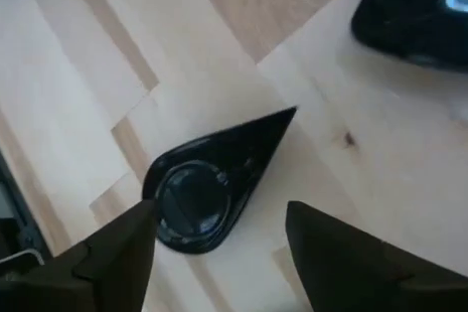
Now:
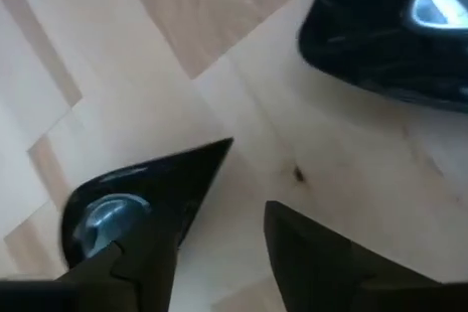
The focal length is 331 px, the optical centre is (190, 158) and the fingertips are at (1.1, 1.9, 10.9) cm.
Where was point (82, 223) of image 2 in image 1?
[163, 186]
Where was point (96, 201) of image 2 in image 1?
[175, 167]
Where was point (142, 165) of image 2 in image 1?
[212, 136]
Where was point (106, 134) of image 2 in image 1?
[180, 112]
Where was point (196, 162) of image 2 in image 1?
[262, 130]
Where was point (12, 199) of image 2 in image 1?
[96, 171]
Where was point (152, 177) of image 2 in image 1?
[222, 146]
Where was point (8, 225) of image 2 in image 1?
[93, 194]
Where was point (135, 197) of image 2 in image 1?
[207, 164]
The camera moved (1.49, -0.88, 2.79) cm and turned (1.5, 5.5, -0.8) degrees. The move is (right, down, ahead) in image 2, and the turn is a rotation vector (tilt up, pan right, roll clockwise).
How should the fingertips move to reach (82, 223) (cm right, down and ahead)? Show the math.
In image 1: (163, 186)
Lens distortion: small
Corrected for the turn = (163, 186) rotated by (-1.5, -5.5, 0.8) degrees = (130, 195)
Shift in x = 130 − 82 = 48 px
Pixels from centre = 130 − 190 = -60 px
Depth = (focal length × move right − pixels from centre × move ahead) ÷ shift = (331 × 1.49 − (-60) × 2.79) ÷ 48 = (493.19 − (-167.4)) ÷ 48 = 660.59 ÷ 48 = 13.8 cm
Right of the camera = (x − centre x) × depth ÷ focal length = (82 − 190) × 13.8 ÷ 331 = -4.5 cm
Down from the camera = (y − centre y) × depth ÷ focal length = (223 − 158) × 13.8 ÷ 331 = 2.7 cm
Offset = (right, down, depth) − fingertips = (-4.5, 2.7, 13.8) − (1.1, 1.9, 10.9) = (-5.6, 0.8, 2.9) cm
If I closed now, would that point be between the fingertips? no
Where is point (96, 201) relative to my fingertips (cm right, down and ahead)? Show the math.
In image 1: (175, 167)
Lens distortion: small
Corrected for the turn = (175, 167) rotated by (-1.5, -5.5, 0.8) degrees = (143, 175)
Shift in x = 143 − 96 = 47 px
Pixels from centre = 143 − 190 = -47 px
Depth = (focal length × move right − pixels from centre × move ahead) ÷ shift = (331 × 1.49 − (-47) × 2.79) ÷ 47 = (493.19 − (-131.13)) ÷ 47 = 624.32 ÷ 47 = 13.3 cm
Right of the camera = (x − centre x) × depth ÷ focal length = (96 − 190) × 13.3 ÷ 331 = -3.8 cm
Down from the camera = (y − centre y) × depth ÷ focal length = (201 − 158) × 13.3 ÷ 331 = 1.7 cm
Offset = (right, down, depth) − fingertips = (-3.8, 1.7, 13.3) − (1.1, 1.9, 10.9) = (-4.9, -0.2, 2.4) cm
If I closed now, would that point be between the fingertips? no
